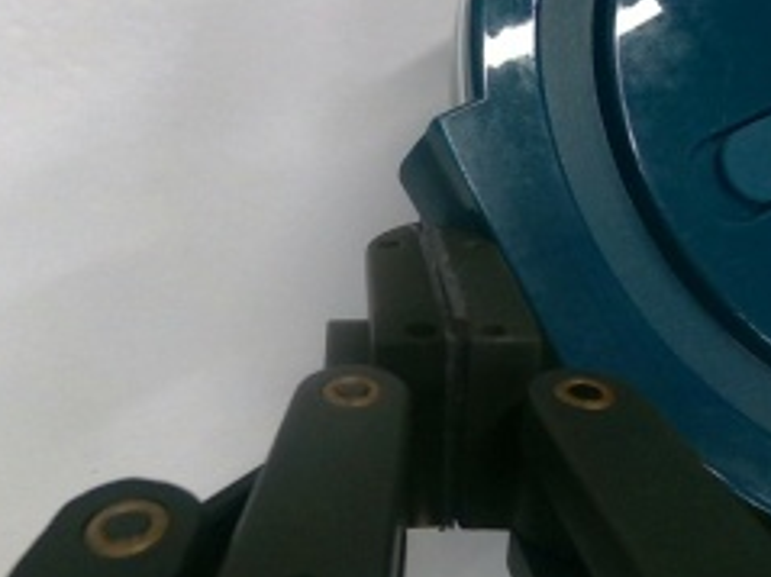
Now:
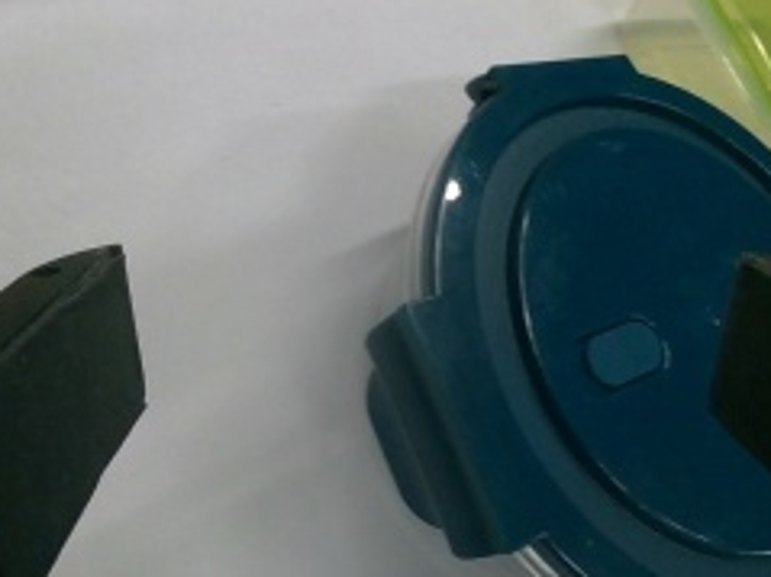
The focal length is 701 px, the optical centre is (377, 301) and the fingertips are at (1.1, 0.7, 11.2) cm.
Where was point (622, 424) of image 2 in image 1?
out of view
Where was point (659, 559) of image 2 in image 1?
out of view
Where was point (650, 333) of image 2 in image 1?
out of view
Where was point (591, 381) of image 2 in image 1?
[730, 198]
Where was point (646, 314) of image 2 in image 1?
out of view
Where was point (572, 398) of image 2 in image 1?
[698, 225]
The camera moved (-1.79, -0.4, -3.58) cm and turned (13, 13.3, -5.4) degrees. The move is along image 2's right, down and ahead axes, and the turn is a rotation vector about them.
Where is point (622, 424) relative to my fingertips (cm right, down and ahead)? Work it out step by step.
Same point in image 1: out of view, so can't triangulate
Depth ≈ 14.2 cm
Right of the camera = (x - centre x) · depth / focal length = (622 - 377) · 14.2 / 701 = 5.0 cm
Down from the camera = (y - centre y) · depth / focal length = (424 - 301) · 14.2 / 701 = 2.5 cm
Offset = (right, down, depth) - fingertips = (5.0, 2.5, 14.2) - (1.1, 0.7, 11.2) = (3.9, 1.8, 3.0) cm
Between the fingers? no
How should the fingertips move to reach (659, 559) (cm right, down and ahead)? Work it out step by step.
Same point in image 1: out of view, so can't triangulate
Depth ≈ 13.6 cm
Right of the camera = (x - centre x) · depth / focal length = (659 - 377) · 13.6 / 701 = 5.5 cm
Down from the camera = (y - centre y) · depth / focal length = (559 - 301) · 13.6 / 701 = 5.0 cm
Offset = (right, down, depth) - fingertips = (5.5, 5.0, 13.6) - (1.1, 0.7, 11.2) = (4.4, 4.3, 2.4) cm
Between the fingers? no
